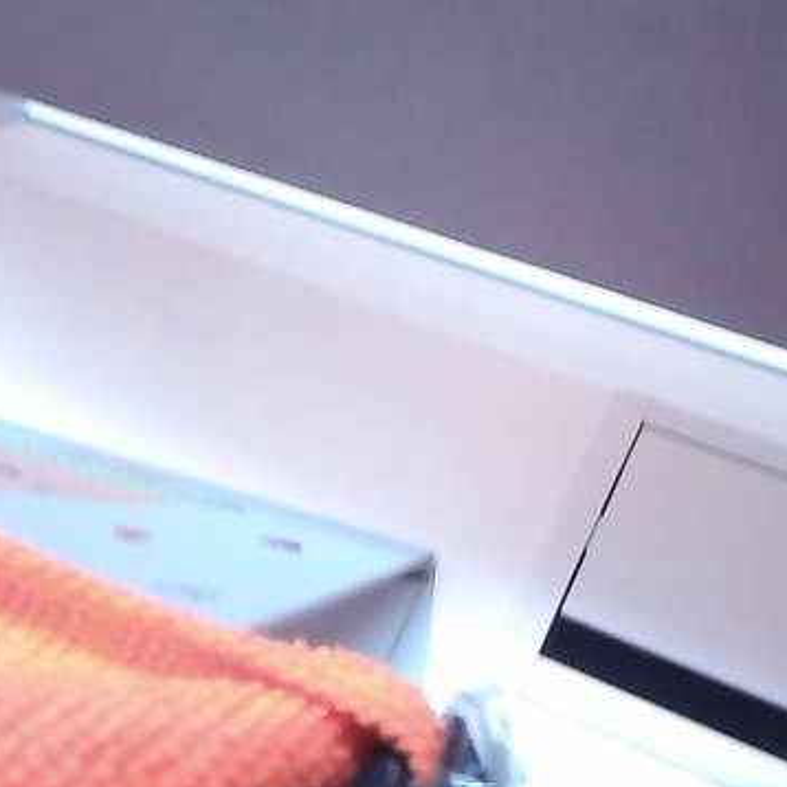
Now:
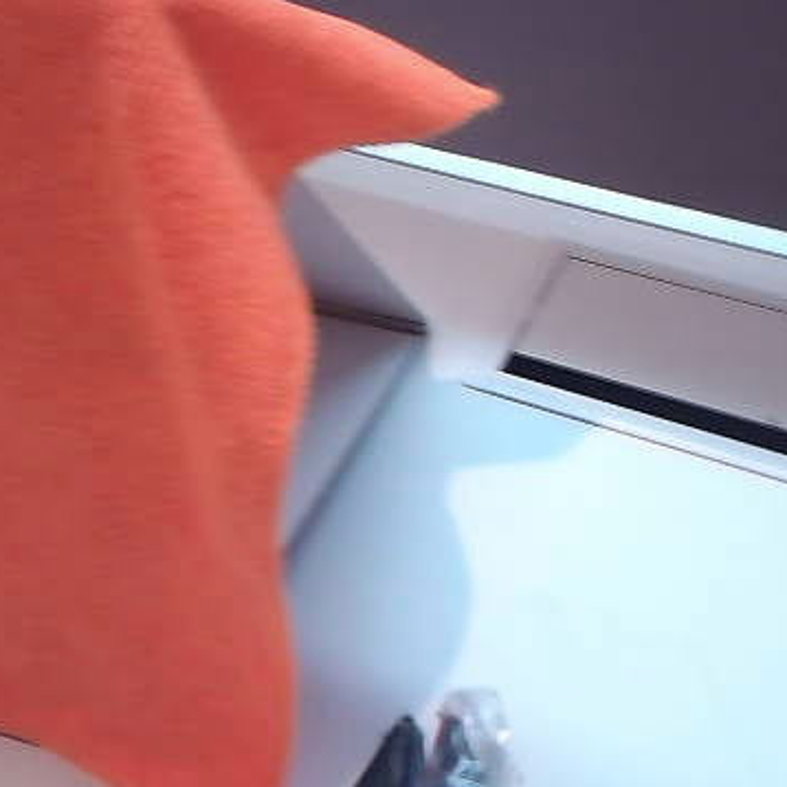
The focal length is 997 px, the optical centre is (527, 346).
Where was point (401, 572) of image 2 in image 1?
out of view
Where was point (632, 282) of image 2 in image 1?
[742, 481]
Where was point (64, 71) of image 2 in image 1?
out of view
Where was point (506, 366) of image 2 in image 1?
[549, 644]
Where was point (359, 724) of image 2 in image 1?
out of view
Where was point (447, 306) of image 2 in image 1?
[467, 520]
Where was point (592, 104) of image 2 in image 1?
[700, 219]
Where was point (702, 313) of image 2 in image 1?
out of view
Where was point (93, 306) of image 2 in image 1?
out of view
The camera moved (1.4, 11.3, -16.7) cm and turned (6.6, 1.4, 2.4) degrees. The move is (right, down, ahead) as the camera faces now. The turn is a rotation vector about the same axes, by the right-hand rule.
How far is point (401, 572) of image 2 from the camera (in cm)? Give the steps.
In image 1: out of view, so can't triangulate
Estimated depth ~ 36.9 cm
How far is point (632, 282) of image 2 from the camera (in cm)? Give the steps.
In image 1: (742, 481)
Lens distortion: small
With the camera's turn undone = (742, 481) rotated by (-6.6, -1.4, -2.4) degrees = (729, 590)
Parallax in y = 590 - 282 = 308 px
Pixels from centre = 590 - 346 = 244 px
Depth = (focal length * move down - pixels from centre * move ahead) / parallax = (997 * 11.3 - 244 * (-16.7)) / 308 = (11266.1 - (-4074.8)) / 308 = 15340.9 / 308 = 49.8 cm
